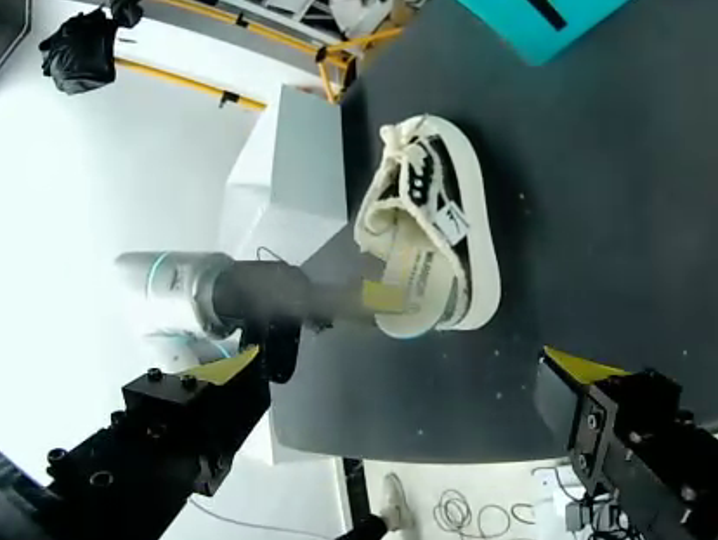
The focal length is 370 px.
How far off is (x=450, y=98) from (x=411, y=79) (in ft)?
0.385

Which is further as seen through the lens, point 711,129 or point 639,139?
point 639,139

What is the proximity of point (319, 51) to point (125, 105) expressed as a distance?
1.202m

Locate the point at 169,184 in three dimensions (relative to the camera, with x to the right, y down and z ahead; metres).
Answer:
(-0.970, -0.396, 1.639)

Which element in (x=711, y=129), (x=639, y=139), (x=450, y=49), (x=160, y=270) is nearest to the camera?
(x=711, y=129)

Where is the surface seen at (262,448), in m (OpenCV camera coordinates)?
(-0.372, 0.669, 1.223)

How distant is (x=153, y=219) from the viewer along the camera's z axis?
156.7cm

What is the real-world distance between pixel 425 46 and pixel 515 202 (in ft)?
1.104

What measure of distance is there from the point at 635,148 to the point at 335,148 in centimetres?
53.0

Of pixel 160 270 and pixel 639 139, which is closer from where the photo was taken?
pixel 639 139

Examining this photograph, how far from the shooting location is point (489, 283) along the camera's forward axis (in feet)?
1.012

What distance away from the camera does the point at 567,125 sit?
11.15 inches

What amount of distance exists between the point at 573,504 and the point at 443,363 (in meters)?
0.749

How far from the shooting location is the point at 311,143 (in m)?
0.628

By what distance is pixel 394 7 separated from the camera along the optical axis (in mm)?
1796

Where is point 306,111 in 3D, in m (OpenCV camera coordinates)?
(-0.107, -0.298, 0.651)

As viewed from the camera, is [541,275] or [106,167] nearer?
[541,275]

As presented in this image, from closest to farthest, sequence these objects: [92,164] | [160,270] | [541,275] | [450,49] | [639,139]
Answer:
1. [639,139]
2. [541,275]
3. [160,270]
4. [450,49]
5. [92,164]

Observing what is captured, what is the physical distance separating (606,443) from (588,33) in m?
0.379

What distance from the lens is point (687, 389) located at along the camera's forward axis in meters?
0.172

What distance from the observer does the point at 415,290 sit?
32.0 centimetres

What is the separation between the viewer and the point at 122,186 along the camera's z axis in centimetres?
150.4

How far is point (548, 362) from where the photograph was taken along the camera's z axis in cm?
9.8
